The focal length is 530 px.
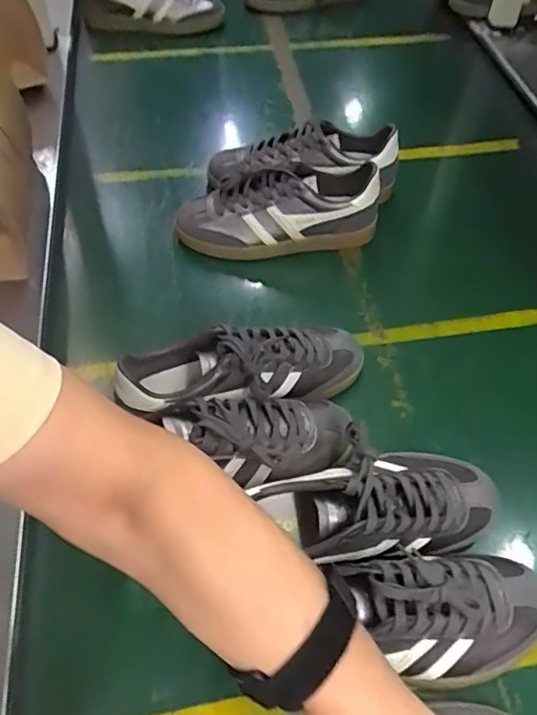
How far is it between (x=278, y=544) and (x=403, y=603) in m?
0.172

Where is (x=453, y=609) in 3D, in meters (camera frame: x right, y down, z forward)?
(0.138, 0.189, 0.391)

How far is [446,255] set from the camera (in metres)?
0.922

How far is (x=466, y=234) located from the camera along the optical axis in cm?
91.6

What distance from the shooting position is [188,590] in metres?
0.255

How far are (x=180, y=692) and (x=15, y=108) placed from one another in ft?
2.237

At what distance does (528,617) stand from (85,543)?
14.38 inches

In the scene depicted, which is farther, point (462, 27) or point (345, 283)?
point (462, 27)

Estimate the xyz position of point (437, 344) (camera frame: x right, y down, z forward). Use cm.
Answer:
(20.6, -1.5, 65.0)

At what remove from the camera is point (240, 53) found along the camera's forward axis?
3.241ft

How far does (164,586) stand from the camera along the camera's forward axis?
0.262m

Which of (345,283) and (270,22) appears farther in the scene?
(270,22)

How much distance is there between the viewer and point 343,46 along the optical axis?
1059 mm

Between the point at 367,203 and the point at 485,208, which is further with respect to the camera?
the point at 485,208

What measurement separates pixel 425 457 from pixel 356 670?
276mm

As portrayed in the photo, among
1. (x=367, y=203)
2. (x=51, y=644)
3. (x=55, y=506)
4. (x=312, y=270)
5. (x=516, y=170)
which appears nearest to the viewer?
(x=55, y=506)

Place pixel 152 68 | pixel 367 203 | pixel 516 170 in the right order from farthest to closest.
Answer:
pixel 152 68
pixel 516 170
pixel 367 203

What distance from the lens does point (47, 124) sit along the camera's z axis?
0.851 meters

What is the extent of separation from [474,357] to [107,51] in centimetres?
94.9

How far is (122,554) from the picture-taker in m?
0.258

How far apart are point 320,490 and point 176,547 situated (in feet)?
0.686

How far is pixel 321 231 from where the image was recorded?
70.1 centimetres

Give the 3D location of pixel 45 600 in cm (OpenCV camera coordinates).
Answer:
(-19.1, 20.9, 45.5)
